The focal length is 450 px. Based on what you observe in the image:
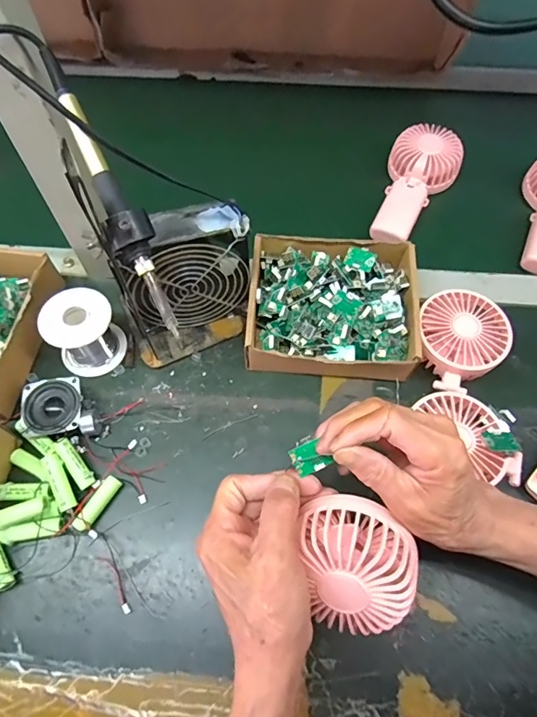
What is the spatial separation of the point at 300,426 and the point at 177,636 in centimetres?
20.1

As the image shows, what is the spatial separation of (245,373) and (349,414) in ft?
0.59

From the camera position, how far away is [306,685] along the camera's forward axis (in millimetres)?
336

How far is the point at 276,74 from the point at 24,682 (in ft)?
2.54

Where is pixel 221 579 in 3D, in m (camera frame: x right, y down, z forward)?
(-0.028, 0.131, 0.264)

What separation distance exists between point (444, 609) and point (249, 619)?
0.20 m

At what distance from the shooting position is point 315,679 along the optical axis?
1.107 feet

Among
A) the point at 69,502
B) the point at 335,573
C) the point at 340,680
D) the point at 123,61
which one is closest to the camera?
the point at 335,573

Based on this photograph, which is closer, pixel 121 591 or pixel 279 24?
pixel 121 591

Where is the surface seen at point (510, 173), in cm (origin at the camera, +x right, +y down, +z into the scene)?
(38.5, -29.4, 70.9)

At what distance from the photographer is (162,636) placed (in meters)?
0.35

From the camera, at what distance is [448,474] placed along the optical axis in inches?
10.48

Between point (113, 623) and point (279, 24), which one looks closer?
point (113, 623)

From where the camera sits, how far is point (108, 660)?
13.55 inches

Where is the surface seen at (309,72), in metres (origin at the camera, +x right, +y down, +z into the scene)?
(0.061, -0.425, 0.662)

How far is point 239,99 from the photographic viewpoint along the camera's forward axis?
2.271ft

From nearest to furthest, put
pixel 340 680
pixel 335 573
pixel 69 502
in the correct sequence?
pixel 335 573, pixel 340 680, pixel 69 502

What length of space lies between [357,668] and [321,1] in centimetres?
81.9

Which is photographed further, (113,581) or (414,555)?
(113,581)

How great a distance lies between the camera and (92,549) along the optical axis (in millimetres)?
378

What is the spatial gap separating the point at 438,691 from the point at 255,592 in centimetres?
19.9

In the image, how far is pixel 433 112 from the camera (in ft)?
2.28

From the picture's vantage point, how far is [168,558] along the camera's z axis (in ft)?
1.24
